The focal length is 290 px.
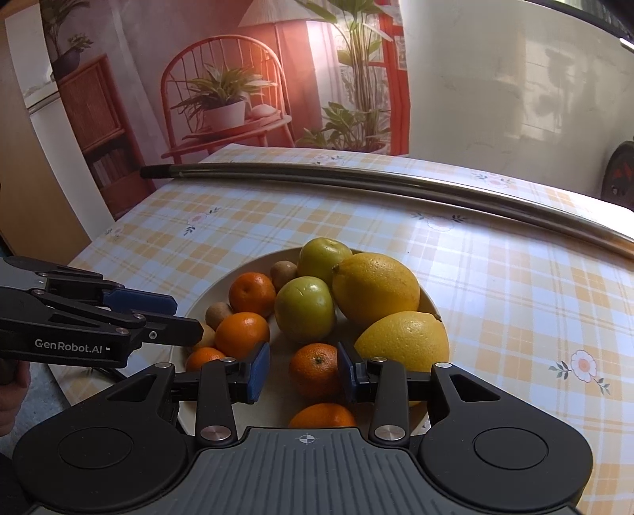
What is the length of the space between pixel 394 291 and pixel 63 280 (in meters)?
0.219

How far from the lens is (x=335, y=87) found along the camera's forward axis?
2.899 feet

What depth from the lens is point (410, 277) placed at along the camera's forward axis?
188 mm

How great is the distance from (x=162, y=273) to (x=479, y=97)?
1.362 metres

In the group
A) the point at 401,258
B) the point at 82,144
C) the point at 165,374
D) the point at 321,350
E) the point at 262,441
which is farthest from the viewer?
the point at 82,144

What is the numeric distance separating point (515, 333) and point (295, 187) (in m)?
0.335

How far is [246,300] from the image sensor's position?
223 millimetres

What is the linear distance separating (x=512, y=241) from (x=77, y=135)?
3.812ft

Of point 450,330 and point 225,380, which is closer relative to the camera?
point 225,380

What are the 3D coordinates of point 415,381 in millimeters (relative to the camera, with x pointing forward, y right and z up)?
(85, 35, -33)

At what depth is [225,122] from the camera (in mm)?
860

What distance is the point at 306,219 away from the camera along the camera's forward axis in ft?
1.144

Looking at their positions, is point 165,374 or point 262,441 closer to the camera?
point 262,441

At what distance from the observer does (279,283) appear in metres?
0.243

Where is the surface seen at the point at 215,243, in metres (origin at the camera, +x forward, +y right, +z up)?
(0.343, -0.107, 0.040)

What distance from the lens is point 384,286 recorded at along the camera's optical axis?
0.595ft

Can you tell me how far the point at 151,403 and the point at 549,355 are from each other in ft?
0.839

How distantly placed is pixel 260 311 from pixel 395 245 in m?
0.153

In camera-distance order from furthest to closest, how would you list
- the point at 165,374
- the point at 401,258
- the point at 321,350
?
1. the point at 401,258
2. the point at 321,350
3. the point at 165,374

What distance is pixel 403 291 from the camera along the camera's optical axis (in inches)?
7.15

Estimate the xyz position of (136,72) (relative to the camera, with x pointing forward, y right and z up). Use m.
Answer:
(0.646, -0.525, 0.640)

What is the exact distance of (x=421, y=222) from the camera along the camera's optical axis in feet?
1.023

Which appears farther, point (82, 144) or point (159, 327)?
point (82, 144)
